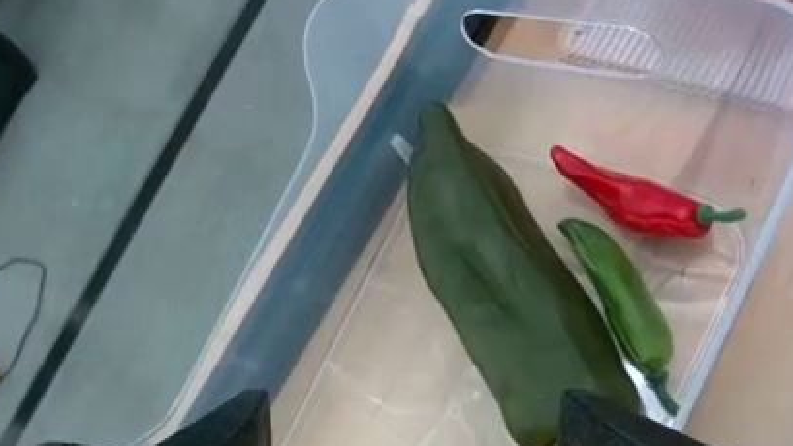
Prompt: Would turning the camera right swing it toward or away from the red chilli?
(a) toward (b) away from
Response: a

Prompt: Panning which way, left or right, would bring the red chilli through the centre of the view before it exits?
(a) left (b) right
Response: b

